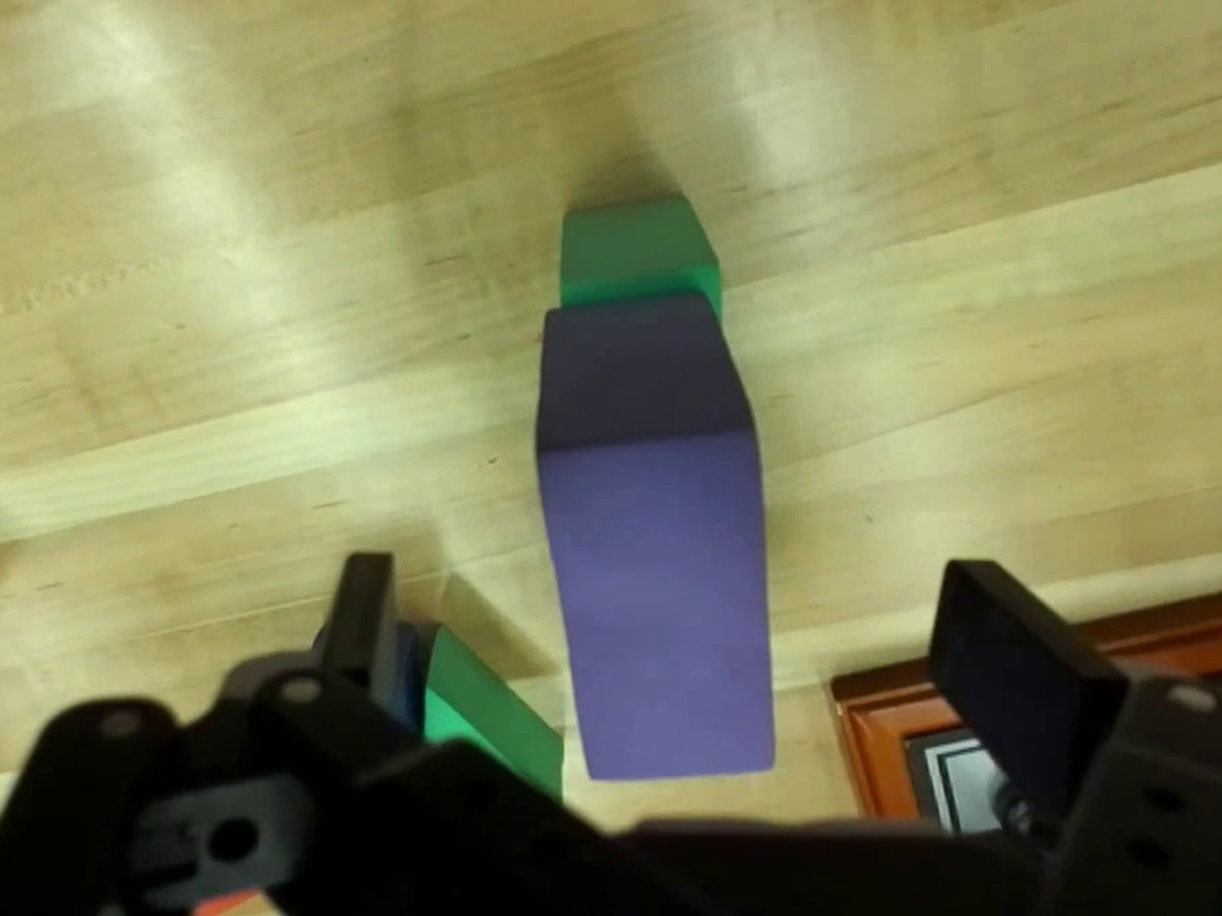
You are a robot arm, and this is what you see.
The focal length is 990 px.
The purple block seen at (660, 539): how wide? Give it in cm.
3.6 centimetres
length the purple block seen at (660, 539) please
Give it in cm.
10.0 centimetres
